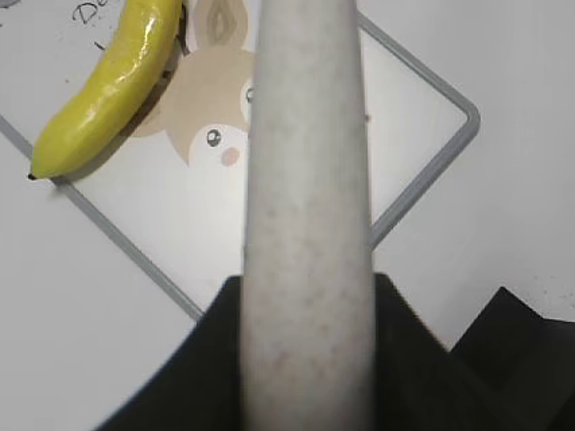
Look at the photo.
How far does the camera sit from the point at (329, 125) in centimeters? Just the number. 9.0
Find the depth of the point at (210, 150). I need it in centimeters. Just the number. 44.2
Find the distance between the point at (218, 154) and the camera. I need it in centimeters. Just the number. 44.1
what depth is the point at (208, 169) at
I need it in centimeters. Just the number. 44.1
